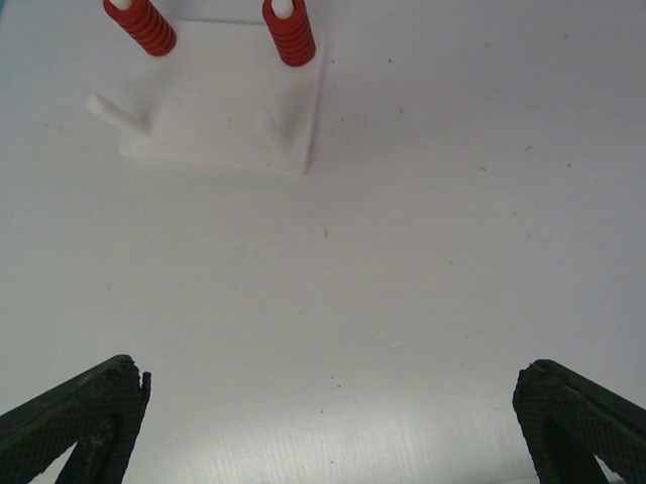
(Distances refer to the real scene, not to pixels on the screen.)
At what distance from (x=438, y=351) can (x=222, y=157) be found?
0.231 meters

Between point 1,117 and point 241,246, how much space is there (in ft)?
0.867

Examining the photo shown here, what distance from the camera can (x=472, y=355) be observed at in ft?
0.968

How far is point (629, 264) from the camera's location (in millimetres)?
289

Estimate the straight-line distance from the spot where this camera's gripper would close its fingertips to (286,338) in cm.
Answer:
22.4

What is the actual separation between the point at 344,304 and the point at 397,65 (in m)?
0.200

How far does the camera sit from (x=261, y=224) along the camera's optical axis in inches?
12.77

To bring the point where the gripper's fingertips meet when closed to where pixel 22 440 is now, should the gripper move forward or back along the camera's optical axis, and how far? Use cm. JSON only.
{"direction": "back", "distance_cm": 3.7}

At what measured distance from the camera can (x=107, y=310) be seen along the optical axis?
1.092 feet

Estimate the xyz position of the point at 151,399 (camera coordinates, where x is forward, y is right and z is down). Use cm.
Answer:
(32.1, -14.1, 12.8)

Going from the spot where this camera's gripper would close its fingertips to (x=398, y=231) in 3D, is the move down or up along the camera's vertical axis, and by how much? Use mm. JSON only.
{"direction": "up", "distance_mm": 42}

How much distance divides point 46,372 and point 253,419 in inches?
7.31

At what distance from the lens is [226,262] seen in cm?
32.5

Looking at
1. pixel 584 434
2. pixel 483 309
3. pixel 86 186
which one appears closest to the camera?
pixel 584 434

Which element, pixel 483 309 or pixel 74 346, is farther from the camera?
pixel 74 346

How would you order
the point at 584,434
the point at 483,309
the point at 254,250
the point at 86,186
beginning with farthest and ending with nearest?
the point at 86,186 > the point at 254,250 > the point at 483,309 > the point at 584,434

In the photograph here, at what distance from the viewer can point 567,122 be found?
0.998 feet

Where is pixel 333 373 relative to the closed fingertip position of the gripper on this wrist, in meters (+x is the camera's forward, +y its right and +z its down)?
(0.210, 0.006, 0.068)

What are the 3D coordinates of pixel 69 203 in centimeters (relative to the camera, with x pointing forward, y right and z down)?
(34.7, -22.7, -3.6)

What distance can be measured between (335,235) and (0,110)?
1.101 feet

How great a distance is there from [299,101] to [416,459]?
29.4 centimetres

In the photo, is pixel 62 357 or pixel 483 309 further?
pixel 62 357

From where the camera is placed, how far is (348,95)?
32.6cm

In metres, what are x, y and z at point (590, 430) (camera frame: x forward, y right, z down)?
(0.069, 0.047, 0.033)

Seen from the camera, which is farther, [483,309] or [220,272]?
[220,272]

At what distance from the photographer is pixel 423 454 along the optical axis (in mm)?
292

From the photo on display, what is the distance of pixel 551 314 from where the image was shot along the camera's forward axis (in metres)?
0.292
